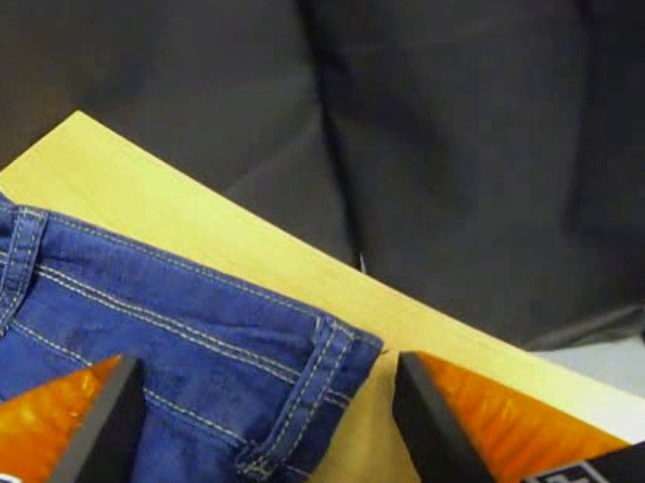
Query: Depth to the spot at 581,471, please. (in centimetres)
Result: 7.9 centimetres
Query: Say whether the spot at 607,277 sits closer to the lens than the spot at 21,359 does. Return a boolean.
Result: False
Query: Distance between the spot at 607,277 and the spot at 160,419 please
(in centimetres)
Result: 77.0 centimetres
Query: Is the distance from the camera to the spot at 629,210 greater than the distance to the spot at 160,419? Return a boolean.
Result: True
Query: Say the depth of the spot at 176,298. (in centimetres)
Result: 16.6 centimetres
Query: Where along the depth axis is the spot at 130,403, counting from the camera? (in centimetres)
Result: 13.1 centimetres
